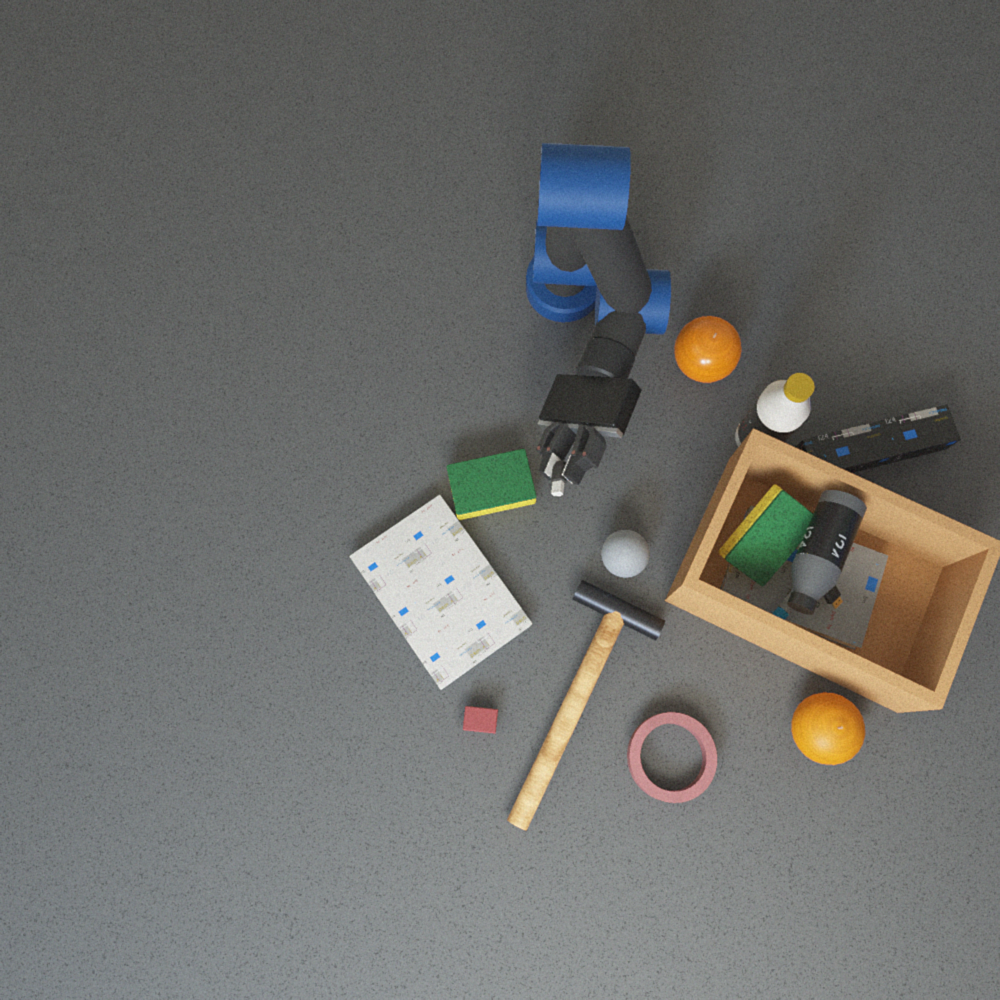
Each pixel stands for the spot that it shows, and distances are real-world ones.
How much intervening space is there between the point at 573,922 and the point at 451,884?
0.469 ft

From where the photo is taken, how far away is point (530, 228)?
1.308 m

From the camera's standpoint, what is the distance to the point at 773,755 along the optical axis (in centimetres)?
114.1

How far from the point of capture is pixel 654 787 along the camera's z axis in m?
1.110

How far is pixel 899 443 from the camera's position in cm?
119.0

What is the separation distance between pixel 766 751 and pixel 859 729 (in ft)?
0.368

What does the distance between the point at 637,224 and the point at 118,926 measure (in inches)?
41.99

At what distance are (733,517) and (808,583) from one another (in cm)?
16.3

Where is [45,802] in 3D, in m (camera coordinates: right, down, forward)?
(-0.525, 0.350, 1.130)

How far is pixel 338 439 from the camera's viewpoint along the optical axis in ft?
4.057

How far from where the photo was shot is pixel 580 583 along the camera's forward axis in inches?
45.90

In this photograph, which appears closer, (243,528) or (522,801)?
(522,801)

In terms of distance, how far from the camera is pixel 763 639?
1.129 metres

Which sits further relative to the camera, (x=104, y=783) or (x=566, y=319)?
(x=566, y=319)

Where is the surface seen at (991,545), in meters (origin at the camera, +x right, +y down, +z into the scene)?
(0.542, 0.050, 1.079)

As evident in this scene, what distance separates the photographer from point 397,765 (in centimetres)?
113.9
